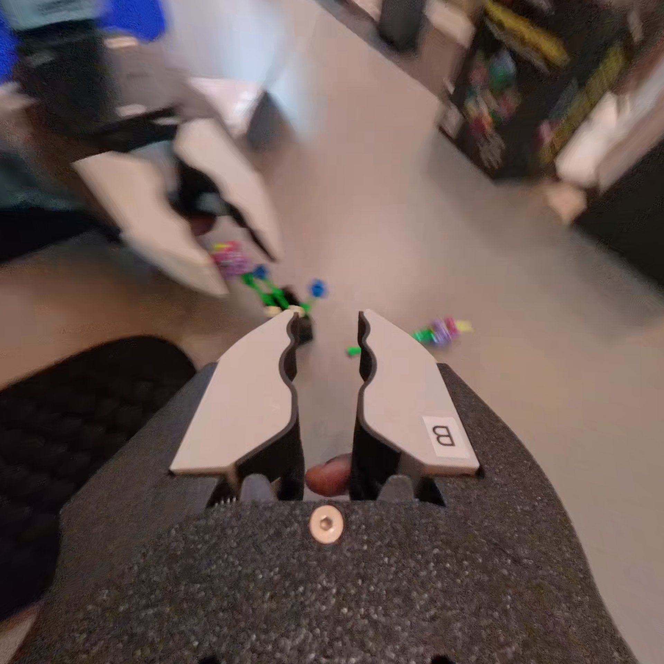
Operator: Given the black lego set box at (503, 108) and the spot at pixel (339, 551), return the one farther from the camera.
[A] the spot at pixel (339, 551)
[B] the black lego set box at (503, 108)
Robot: B
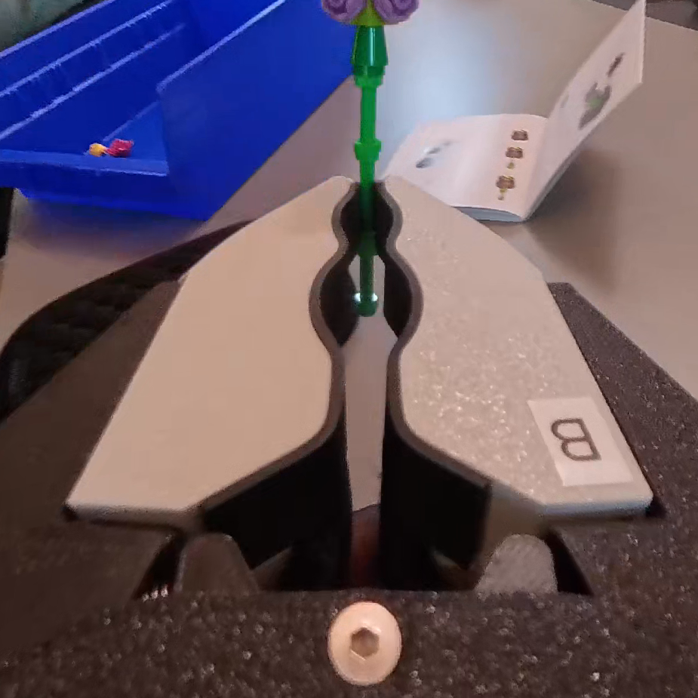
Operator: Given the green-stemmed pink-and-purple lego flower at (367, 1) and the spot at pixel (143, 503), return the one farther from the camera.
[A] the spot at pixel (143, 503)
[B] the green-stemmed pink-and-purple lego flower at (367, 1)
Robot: B
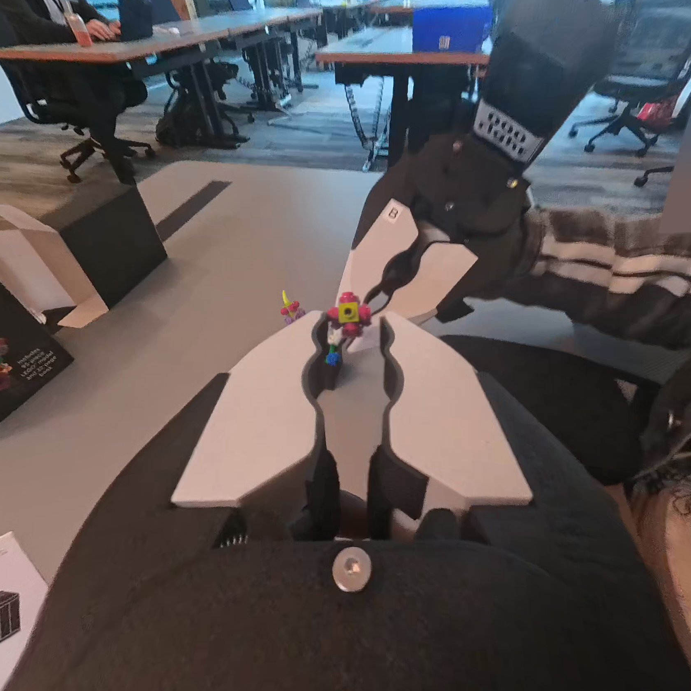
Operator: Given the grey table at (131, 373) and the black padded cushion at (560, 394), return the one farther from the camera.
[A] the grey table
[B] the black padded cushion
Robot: A
